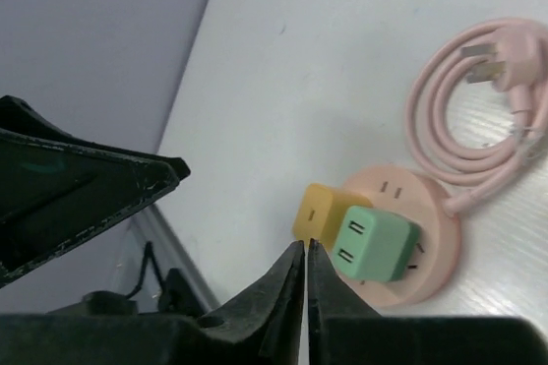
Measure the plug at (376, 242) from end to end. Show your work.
True size ≈ 4.3 cm
Opposite edges: (363, 280), (387, 211)
Apparent size = √((387 - 363)² + (280 - 211)²) = 73 px
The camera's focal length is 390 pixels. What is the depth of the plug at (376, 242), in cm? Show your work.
Distance from the camera = focal length · true size / apparent size = 390 · 4.3 / 73 = 23.0 cm
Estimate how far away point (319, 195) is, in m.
0.258
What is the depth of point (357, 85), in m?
0.340
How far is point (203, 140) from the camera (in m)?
0.533
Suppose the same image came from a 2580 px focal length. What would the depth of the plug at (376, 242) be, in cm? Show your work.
Distance from the camera = focal length · true size / apparent size = 2580 · 4.3 / 73 = 152.0 cm
